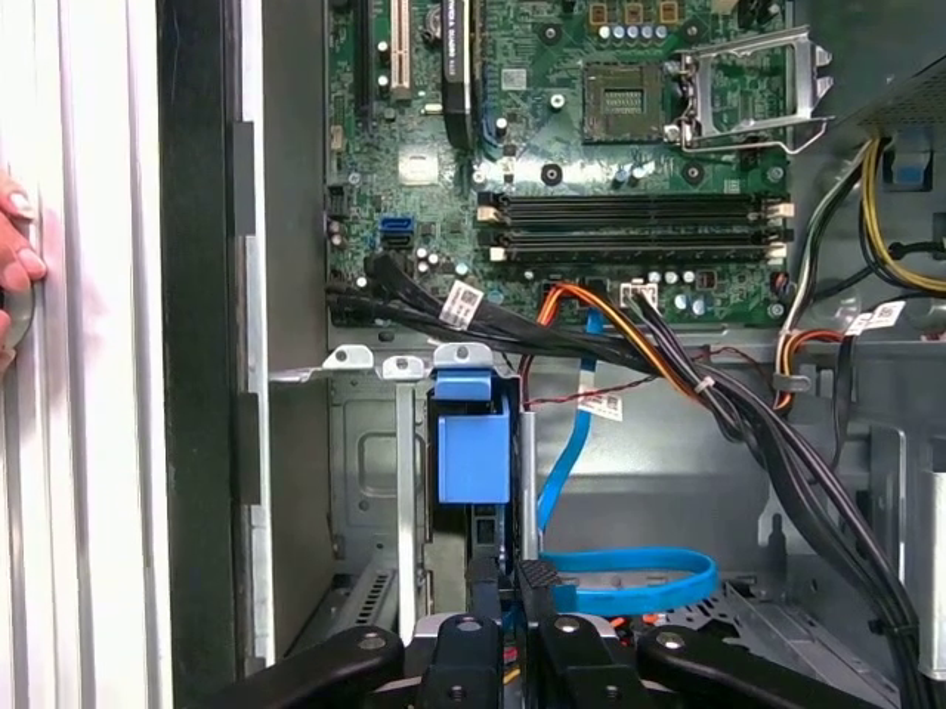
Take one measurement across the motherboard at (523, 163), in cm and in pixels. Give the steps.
Physical size ≈ 24.4 cm
Edge pixels: (328, 163), (787, 163)
Apparent size = 787 - 328 = 459 px
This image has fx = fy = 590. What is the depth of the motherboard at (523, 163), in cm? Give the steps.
Depth = focal length · physical size / apparent size = 590 · 24.4 / 459 = 31.4 cm
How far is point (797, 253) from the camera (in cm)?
31.6
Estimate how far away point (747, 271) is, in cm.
31.2
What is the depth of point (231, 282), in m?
0.162
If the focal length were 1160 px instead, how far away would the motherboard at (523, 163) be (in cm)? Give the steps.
Depth = focal length · physical size / apparent size = 1160 · 24.4 / 459 = 61.7 cm
